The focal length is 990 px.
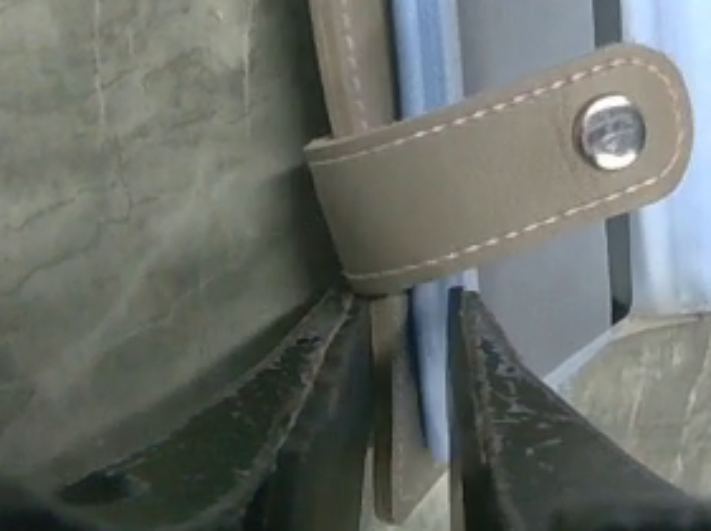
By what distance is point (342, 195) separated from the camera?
13.3cm

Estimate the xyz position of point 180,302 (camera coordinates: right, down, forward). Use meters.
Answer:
(-0.025, 0.005, 0.148)

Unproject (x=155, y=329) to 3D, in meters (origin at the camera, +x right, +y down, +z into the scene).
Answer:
(-0.028, 0.009, 0.146)

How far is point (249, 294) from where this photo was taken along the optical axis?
155 millimetres

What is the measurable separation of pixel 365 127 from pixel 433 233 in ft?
0.062

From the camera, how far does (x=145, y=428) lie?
0.148 metres

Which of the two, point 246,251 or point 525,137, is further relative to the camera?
point 246,251

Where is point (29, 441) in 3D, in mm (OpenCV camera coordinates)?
(-43, 23, 137)

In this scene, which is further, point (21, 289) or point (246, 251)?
point (246, 251)

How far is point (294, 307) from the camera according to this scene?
0.161 meters

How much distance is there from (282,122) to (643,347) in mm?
114

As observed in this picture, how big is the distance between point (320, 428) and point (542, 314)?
0.087 metres

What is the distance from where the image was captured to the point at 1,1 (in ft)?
0.411

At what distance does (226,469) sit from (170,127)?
0.069 metres

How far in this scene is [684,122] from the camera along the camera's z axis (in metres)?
0.128

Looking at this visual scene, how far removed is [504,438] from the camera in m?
0.091

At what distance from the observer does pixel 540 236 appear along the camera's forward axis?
0.130 m

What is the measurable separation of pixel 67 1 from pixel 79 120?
1.6cm

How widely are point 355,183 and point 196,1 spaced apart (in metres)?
0.037

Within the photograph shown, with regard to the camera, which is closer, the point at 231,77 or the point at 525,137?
the point at 525,137

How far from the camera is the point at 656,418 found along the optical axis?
0.234 meters
